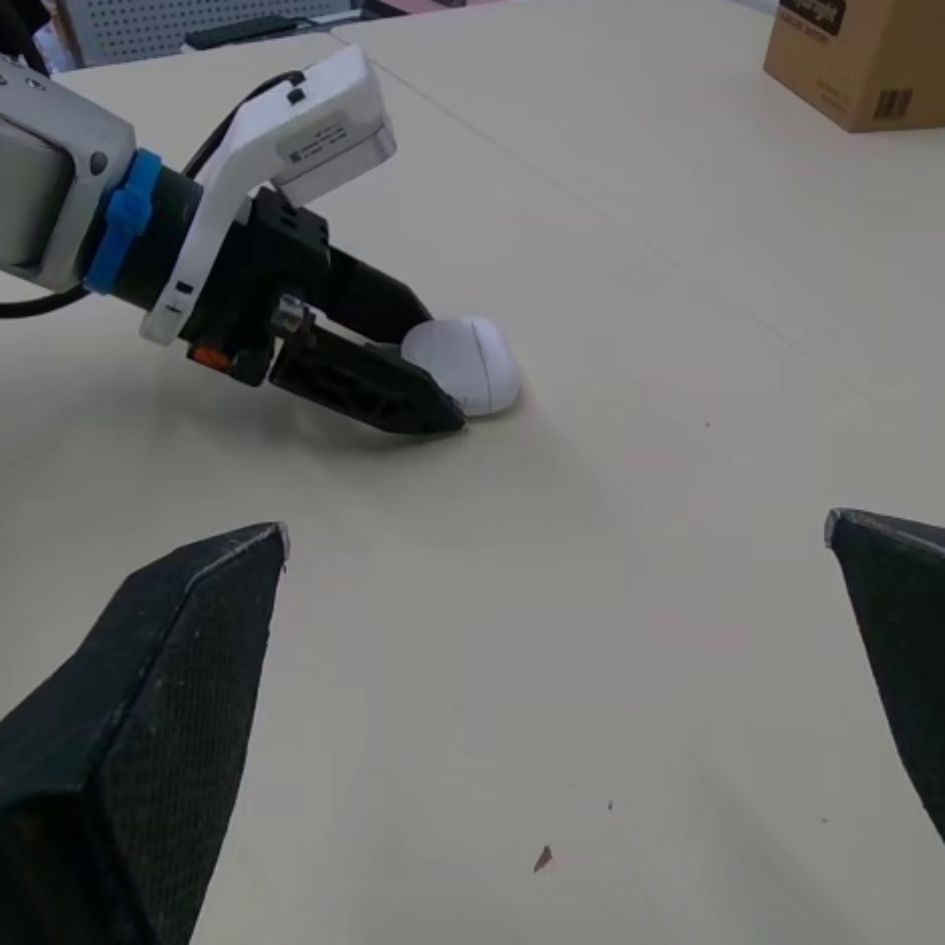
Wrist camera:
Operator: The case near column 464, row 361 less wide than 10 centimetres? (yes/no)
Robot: Yes.
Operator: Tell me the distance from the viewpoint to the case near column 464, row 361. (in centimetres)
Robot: ~31.3 centimetres.
